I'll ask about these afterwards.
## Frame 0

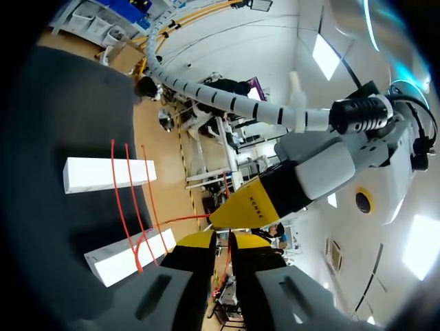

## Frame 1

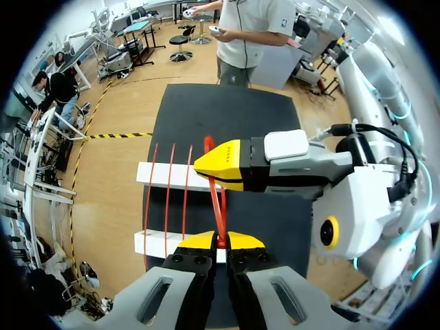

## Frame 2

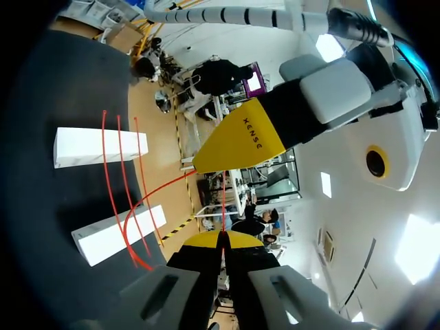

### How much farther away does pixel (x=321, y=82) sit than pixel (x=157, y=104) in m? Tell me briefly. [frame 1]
Around 0.51 metres, I think.

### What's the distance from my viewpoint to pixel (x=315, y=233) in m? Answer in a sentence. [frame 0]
The depth is 3.68 metres.

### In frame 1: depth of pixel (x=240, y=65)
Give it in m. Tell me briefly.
0.66 metres or so.

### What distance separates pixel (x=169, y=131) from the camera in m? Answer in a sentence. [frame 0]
I'd say 1.98 metres.

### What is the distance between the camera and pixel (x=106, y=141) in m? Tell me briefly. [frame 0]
Approximately 0.35 metres.

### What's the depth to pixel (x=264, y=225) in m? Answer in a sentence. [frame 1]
It's about 0.51 metres away.

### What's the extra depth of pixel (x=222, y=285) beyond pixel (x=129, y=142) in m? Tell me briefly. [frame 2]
Around 1.49 metres deeper.

